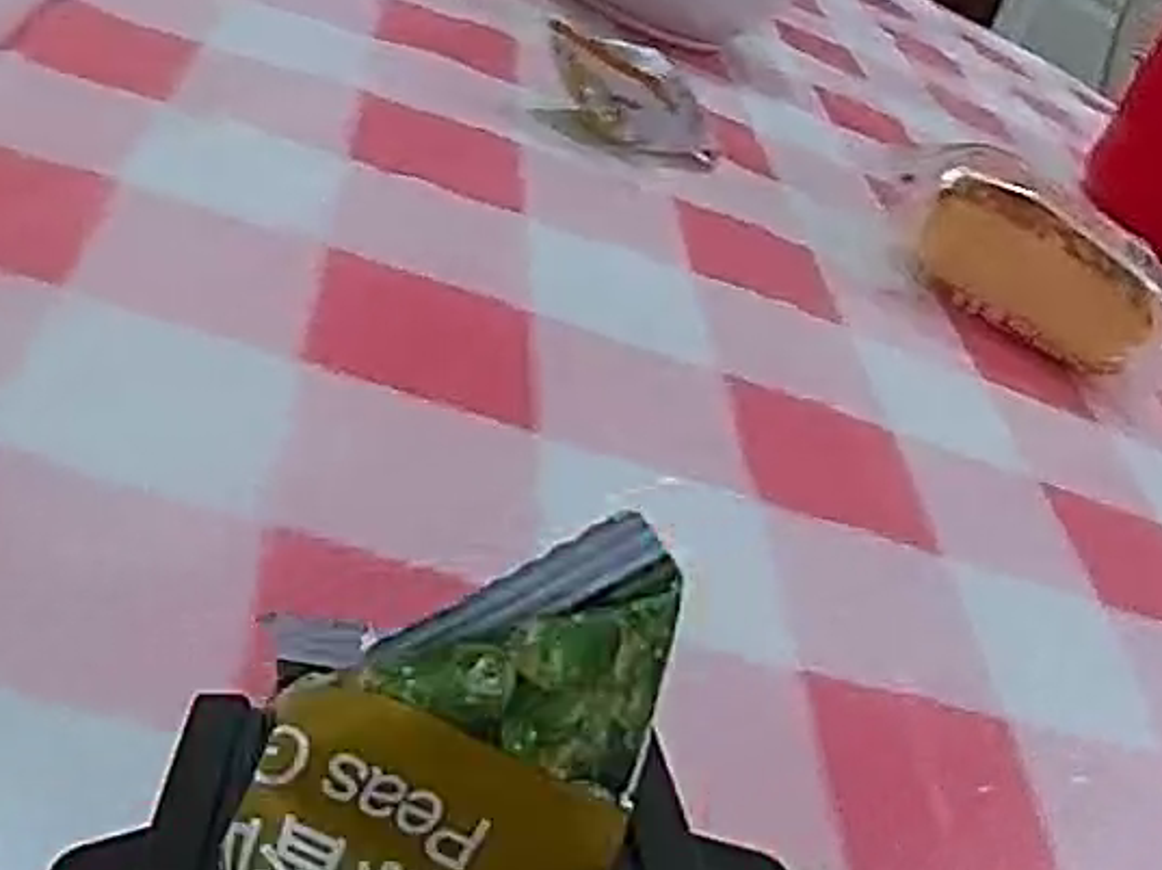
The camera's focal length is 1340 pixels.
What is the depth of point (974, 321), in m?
0.474
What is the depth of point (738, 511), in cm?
31.1
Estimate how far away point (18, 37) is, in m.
0.393
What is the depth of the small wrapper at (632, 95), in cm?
50.5
